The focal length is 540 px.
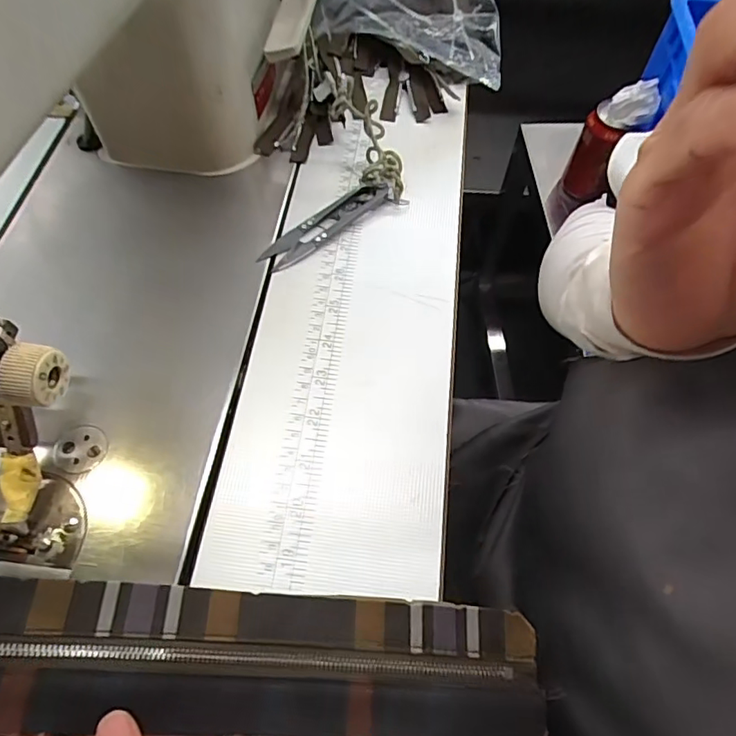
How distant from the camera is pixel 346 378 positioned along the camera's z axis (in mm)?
314

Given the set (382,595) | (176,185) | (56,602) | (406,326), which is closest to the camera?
(56,602)

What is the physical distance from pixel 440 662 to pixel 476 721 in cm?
2.7

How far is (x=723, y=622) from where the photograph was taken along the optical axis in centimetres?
16.8

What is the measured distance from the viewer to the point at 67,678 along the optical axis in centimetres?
20.4

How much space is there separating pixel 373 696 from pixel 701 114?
242mm

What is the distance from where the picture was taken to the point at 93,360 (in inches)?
16.97

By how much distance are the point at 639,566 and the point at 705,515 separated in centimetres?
3.2

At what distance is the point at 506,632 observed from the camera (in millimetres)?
250

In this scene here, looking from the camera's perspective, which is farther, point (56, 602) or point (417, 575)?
point (417, 575)

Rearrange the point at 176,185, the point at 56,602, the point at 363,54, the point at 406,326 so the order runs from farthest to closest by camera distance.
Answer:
the point at 363,54 > the point at 176,185 > the point at 406,326 > the point at 56,602

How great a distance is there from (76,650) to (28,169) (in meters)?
0.381

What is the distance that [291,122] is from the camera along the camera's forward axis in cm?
41.4

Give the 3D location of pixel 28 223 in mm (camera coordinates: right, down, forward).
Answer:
(-261, -111, 412)

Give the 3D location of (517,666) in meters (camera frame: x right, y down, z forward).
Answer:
(0.068, 0.136, 0.244)

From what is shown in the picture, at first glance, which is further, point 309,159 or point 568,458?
point 309,159

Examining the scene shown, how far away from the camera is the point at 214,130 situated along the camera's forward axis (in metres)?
0.362

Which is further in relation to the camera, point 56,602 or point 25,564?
point 25,564

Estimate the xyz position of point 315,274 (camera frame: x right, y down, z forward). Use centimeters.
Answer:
(-3.4, -6.0, 34.8)

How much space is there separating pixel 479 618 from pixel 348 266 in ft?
0.718

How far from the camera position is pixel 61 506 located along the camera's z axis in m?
0.271

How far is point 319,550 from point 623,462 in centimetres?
14.7

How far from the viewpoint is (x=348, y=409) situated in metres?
0.305
